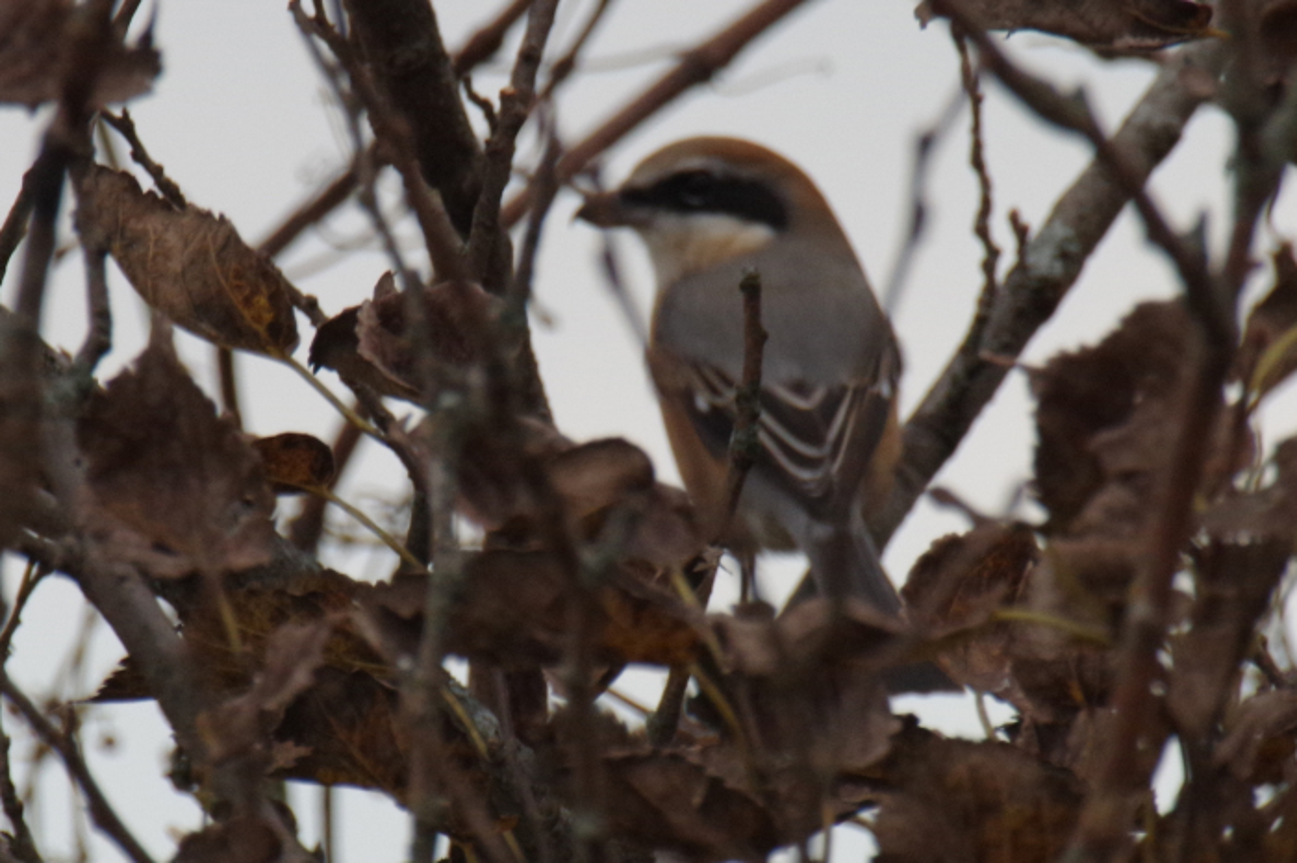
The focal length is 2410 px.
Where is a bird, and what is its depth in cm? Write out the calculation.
Position in the image: (799, 367)
Opposite edges: (692, 137), (892, 615)
Size in pixels = √((892 − 692)² + (615 − 137)²) = 518 px
Actual size ≈ 9.5 cm
Distance from the camera = focal length × actual size ÷ size in pixels = 2410 × 9.5 ÷ 518 = 44.2 cm
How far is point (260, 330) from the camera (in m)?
0.278
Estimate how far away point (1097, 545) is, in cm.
22.9
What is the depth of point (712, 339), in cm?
44.9
